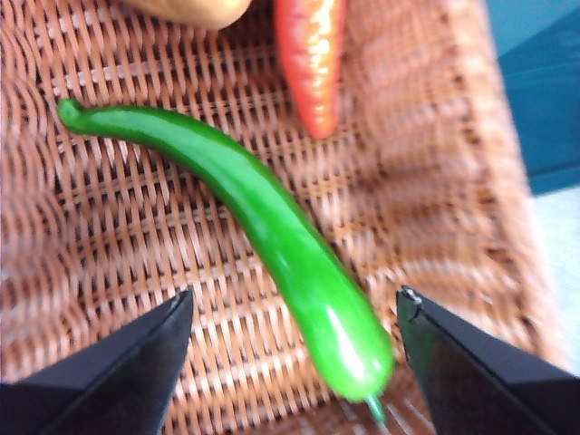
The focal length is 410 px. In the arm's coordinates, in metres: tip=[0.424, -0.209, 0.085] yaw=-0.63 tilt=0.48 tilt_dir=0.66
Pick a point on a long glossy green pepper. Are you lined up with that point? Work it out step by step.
Long glossy green pepper: at (264, 218)
Spot straight below the gripper: (288, 306)
Offset right in the picture ≈ -0.009 m
Offset up in the picture ≈ 0.032 m
Picture right, in the arm's axes = (cos(yaw), sin(yaw)) = (cos(-0.63), sin(-0.63)) = (0.808, -0.589)
Picture up, in the arm's axes = (-sin(yaw), cos(yaw)) = (0.589, 0.808)
Move = offset right · picture right + offset up · picture up = -0.009 · (0.808, -0.589) + 0.032 · (0.589, 0.808) = (0.012, 0.031) m
New position = tip + move = (0.424, -0.209) + (0.012, 0.031) = (0.436, -0.178) m
Length of the move = √(0.012² + 0.031²) = 0.033 m
Lined up (within 0.02 m)? 0.033 ≥ 0.02, so no
